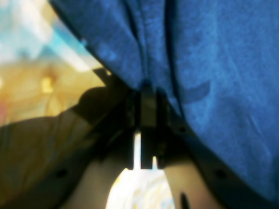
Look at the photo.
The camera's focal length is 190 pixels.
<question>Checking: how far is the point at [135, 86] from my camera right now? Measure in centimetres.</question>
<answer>Estimated at 11.2 cm.</answer>
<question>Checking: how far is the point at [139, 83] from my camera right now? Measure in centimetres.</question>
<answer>Estimated at 11.3 cm.</answer>
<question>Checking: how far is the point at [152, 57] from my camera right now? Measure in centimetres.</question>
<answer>Estimated at 11.6 cm.</answer>
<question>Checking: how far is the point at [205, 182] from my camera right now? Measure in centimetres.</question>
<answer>Estimated at 6.0 cm.</answer>
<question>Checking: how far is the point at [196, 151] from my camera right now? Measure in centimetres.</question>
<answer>Estimated at 7.2 cm.</answer>
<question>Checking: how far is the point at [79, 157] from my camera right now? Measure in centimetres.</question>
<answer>Estimated at 6.9 cm.</answer>
